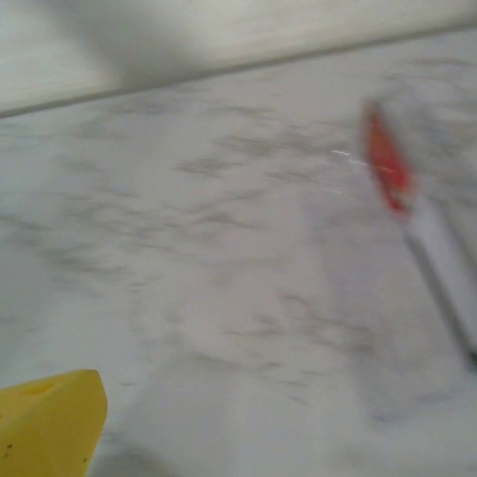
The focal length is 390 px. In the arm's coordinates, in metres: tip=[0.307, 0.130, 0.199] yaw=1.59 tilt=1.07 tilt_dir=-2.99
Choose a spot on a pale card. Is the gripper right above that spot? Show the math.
Pale card: pixel (454, 268)
Going straight down, the gripper lands at: (371, 472)
Offset right in the picture ~ 0.062 m
Offset up in the picture ~ 0.086 m
Picture right, in the arm's axes = (cos(yaw), sin(yaw)) = (cos(1.59), sin(1.59)) = (-0.019, 1.000)
Picture up, in the arm's axes = (-sin(yaw), cos(yaw)) = (-1.000, -0.019)
Move = offset right * picture right + offset up * picture up = 0.062 * (-0.019, 1.000) + 0.086 * (-1.000, -0.019) = (-0.087, 0.060) m
Goal = tip + move = (0.307, 0.130) + (-0.087, 0.060) = (0.220, 0.190) m
Distance to move = sqrt((-0.087)**2 + 0.060**2) = 0.106 m
Lined up (within 0.02 m)? 0.106 >= 0.02, so no
